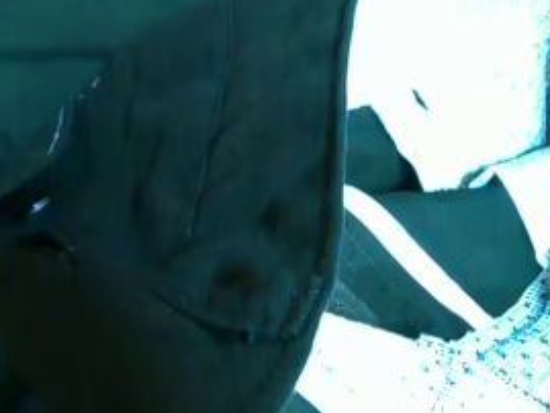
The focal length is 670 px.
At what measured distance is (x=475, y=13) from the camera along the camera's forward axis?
0.929 feet

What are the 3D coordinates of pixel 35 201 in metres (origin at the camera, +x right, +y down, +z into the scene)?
(-0.093, -0.002, 0.248)

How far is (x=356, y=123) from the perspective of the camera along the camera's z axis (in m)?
0.268

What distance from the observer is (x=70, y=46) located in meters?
0.251

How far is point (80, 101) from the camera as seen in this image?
0.824 ft

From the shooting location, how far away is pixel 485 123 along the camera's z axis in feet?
0.928

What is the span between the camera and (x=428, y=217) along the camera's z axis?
26.4cm

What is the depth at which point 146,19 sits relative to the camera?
0.258 m

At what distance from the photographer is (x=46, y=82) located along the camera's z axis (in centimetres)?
24.9

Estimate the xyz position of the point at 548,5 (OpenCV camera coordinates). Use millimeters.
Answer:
(106, -79, 289)

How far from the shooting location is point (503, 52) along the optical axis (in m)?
0.286
